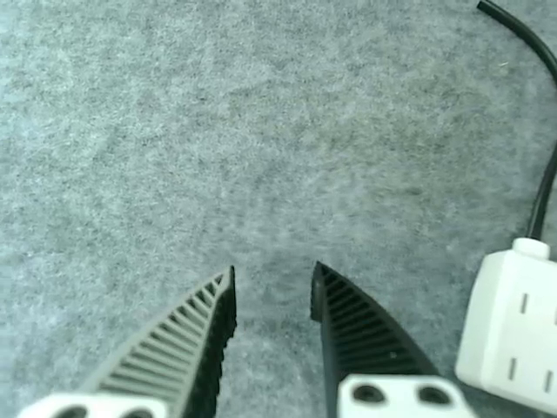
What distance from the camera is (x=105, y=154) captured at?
0.174 meters

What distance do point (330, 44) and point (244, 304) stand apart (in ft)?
0.404

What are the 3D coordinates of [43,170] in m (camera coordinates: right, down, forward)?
(-0.103, -0.017, 0.174)

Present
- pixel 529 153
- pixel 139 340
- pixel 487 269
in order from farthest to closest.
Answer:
pixel 529 153 > pixel 487 269 > pixel 139 340

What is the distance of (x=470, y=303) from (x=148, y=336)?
11.4 centimetres

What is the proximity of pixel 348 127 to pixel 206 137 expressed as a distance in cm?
6.2

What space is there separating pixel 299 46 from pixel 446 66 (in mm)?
67

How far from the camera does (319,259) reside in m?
0.157

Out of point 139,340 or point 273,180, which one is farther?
point 273,180

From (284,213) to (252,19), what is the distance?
0.319 ft

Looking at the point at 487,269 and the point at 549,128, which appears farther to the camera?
the point at 549,128

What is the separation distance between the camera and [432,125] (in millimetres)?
170

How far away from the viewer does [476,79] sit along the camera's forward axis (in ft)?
0.574

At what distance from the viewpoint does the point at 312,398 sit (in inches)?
5.67

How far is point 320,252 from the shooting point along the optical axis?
0.517 ft

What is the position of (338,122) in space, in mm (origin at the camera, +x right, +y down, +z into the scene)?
(27, -38, 172)

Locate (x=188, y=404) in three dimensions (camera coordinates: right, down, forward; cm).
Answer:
(-1.7, 3.7, 7.4)

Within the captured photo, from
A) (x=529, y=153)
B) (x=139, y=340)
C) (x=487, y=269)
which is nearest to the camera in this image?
(x=139, y=340)

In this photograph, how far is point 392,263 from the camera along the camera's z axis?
0.509ft

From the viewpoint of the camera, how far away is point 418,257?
0.510 ft

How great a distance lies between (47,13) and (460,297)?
0.762 ft

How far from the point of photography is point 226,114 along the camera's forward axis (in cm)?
17.6
